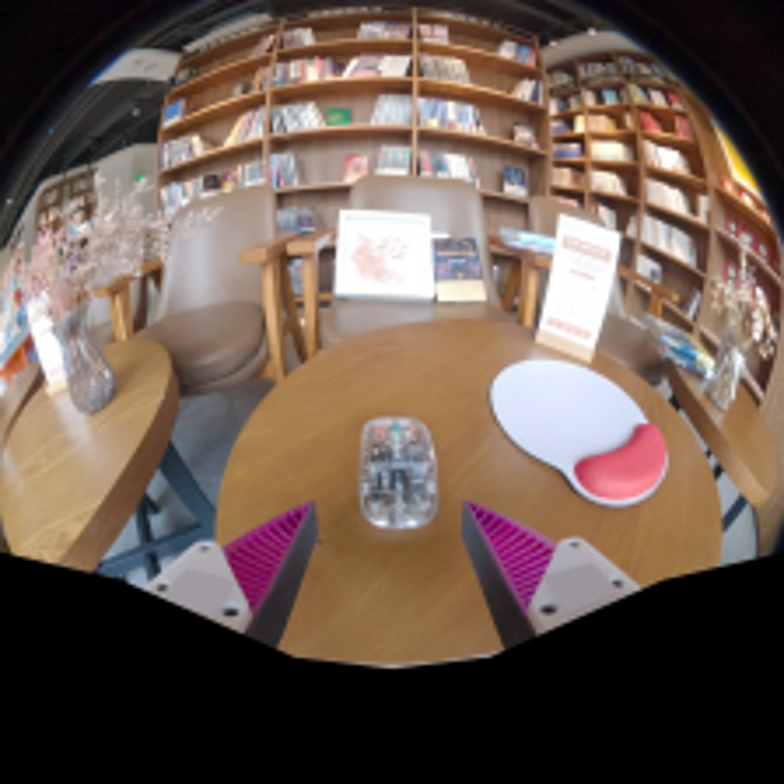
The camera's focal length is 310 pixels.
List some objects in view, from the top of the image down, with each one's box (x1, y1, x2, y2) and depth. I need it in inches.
1. dark book: [504, 164, 528, 196], 61.5 in
2. brown leather chair: [318, 175, 514, 346], 35.4 in
3. brown leather chair: [136, 186, 304, 396], 35.5 in
4. brown leather chair: [528, 196, 679, 385], 31.1 in
5. white framed picture: [332, 210, 434, 301], 34.4 in
6. white sign stand: [536, 217, 620, 360], 14.9 in
7. dark book: [434, 238, 486, 301], 34.8 in
8. white mouse pad: [490, 360, 668, 508], 12.4 in

